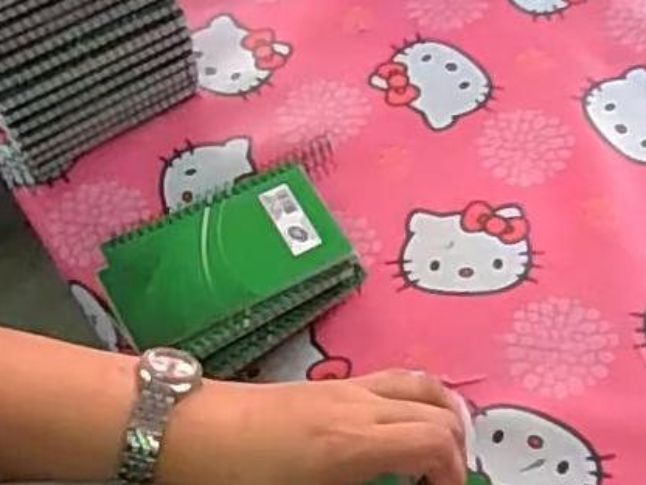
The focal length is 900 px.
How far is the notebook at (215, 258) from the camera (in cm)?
54.1
